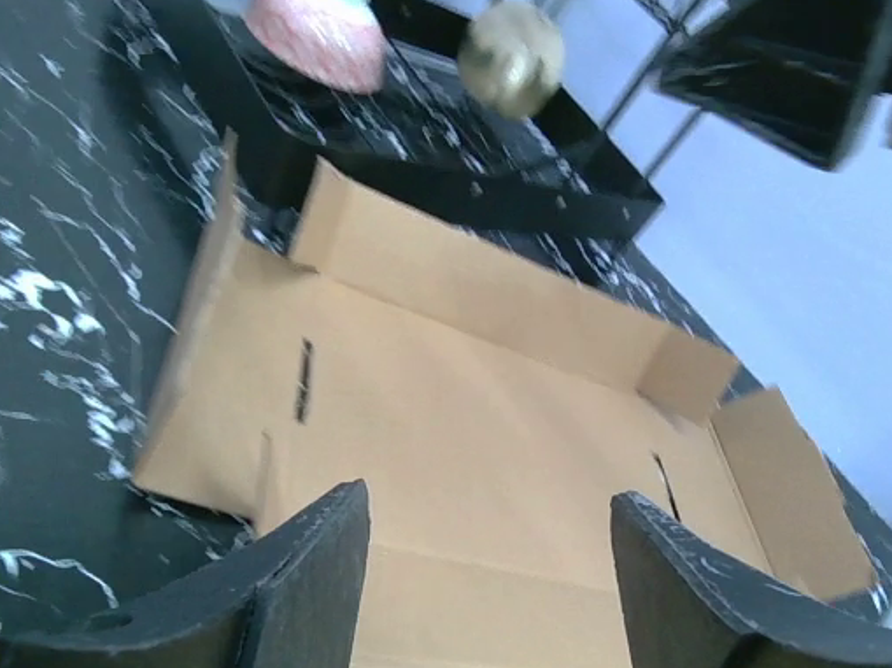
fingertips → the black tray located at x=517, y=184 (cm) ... 40
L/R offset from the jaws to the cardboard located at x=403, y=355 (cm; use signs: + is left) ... +6
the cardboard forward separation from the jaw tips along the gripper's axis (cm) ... 22
